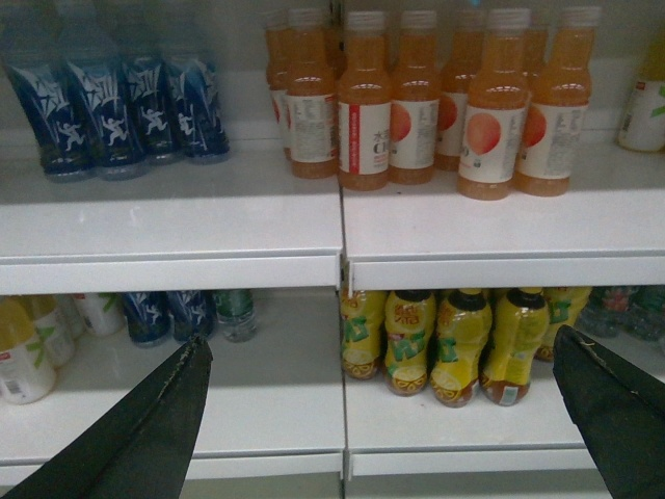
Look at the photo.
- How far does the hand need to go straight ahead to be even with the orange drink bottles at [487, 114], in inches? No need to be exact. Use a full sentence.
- Projected onto the approach axis, the distance from the fingertips to the orange drink bottles at [487, 114] comes to 15 inches.
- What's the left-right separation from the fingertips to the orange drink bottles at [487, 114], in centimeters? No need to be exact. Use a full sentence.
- Compared with the fingertips, the orange drink bottles at [487, 114] sits off to the side by 15 centimeters to the right.
